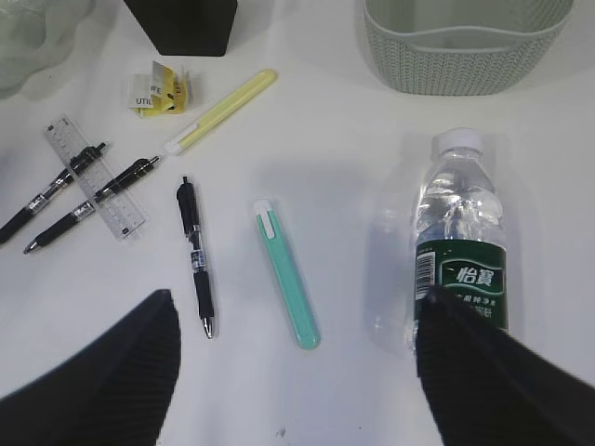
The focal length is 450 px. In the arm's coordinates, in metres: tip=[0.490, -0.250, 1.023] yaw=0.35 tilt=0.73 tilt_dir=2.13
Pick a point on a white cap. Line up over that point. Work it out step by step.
White cap: pixel (461, 137)
Going straight down, the gripper lands at: (347, 326)
Gap right in the image ≈ 0.093 m
Gap up in the image ≈ 0.138 m
Image right, in the arm's axes = (cos(yaw), sin(yaw)) = (cos(0.35), sin(0.35)) = (0.939, 0.343)
Image up, in the arm's axes = (-sin(yaw), cos(yaw)) = (-0.343, 0.939)
Move = gap right · image right + gap up · image up = 0.093 · (0.939, 0.343) + 0.138 · (-0.343, 0.939) = (0.040, 0.161) m
New position = tip + move = (0.490, -0.250) + (0.040, 0.161) = (0.530, -0.089) m
Distance to move = √(0.040² + 0.161²) = 0.166 m
Lined up already (within 0.02 m)? 0.166 ≥ 0.02, so no
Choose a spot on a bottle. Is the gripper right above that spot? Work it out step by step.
Bottle: pixel (457, 222)
Going straight down, the gripper lands at: (347, 326)
Gap right in the image ≈ 0.080 m
Gap up in the image ≈ 0.067 m
Image right, in the arm's axes = (cos(yaw), sin(yaw)) = (cos(0.35), sin(0.35)) = (0.939, 0.343)
Image up, in the arm's axes = (-sin(yaw), cos(yaw)) = (-0.343, 0.939)
Move = gap right · image right + gap up · image up = 0.080 · (0.939, 0.343) + 0.067 · (-0.343, 0.939) = (0.052, 0.090) m
New position = tip + move = (0.490, -0.250) + (0.052, 0.090) = (0.542, -0.160) m
Distance to move = √(0.052² + 0.090²) = 0.104 m
Lined up (within 0.02 m)? 0.104 ≥ 0.02, so no
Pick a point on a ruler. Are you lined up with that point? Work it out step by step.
Ruler: pixel (118, 211)
Going straight down, the gripper lands at: (347, 326)
Gap right in the image ≈ -0.207 m
Gap up in the image ≈ 0.106 m
Image right, in the arm's axes = (cos(yaw), sin(yaw)) = (cos(0.35), sin(0.35)) = (0.939, 0.343)
Image up, in the arm's axes = (-sin(yaw), cos(yaw)) = (-0.343, 0.939)
Move = gap right · image right + gap up · image up = -0.207 · (0.939, 0.343) + 0.106 · (-0.343, 0.939) = (-0.231, 0.029) m
New position = tip + move = (0.490, -0.250) + (-0.231, 0.029) = (0.259, -0.221) m
Distance to move = √((-0.231)² + 0.029²) = 0.233 m
Lined up (within 0.02 m)? 0.233 ≥ 0.02, so no
